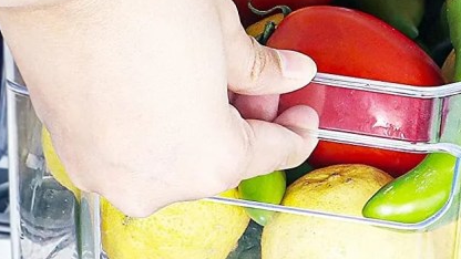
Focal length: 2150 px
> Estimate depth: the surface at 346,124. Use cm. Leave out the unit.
78.6
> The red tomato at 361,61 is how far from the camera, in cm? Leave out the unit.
79.5
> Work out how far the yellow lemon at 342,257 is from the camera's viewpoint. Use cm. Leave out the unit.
78.3
